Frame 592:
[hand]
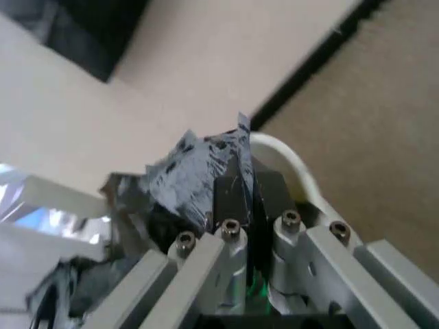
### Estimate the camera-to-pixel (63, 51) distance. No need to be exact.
429 millimeters

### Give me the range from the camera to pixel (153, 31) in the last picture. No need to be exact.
468 millimeters

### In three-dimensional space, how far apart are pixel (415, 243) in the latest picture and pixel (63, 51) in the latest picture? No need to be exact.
670 millimeters

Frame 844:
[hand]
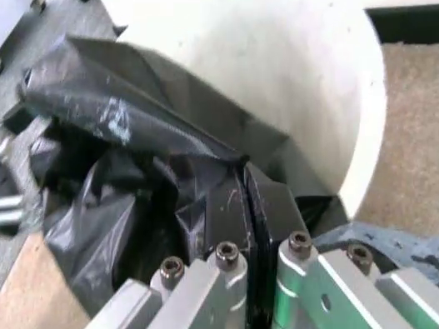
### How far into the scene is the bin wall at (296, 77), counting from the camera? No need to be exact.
277 millimeters

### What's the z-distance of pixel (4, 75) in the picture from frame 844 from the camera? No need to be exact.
985 millimeters

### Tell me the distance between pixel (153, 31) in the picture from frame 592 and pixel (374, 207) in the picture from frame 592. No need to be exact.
504 millimeters

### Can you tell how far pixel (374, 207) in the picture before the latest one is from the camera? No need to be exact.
400 millimeters

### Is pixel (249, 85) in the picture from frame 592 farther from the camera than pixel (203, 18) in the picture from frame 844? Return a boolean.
True

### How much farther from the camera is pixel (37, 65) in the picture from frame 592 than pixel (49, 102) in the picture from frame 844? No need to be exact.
319 millimeters

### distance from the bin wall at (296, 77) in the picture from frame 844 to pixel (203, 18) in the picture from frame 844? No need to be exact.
107 millimeters

